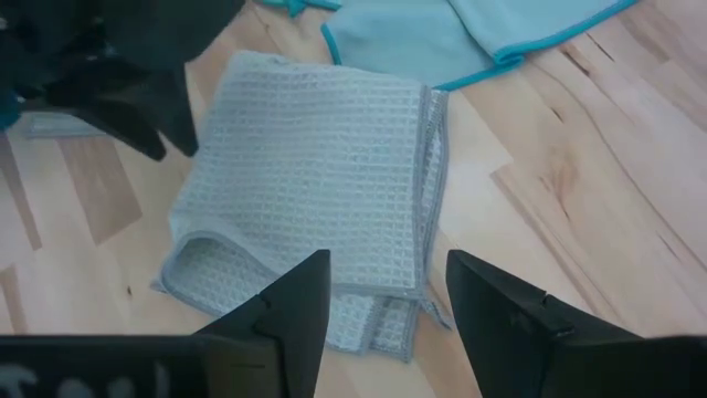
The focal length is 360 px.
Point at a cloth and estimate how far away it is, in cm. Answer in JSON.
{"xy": [317, 175], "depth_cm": 25.7}
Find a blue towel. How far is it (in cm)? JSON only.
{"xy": [447, 43], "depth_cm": 27.6}
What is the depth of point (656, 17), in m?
0.257
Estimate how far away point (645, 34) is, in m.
0.256
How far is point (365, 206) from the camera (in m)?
0.249
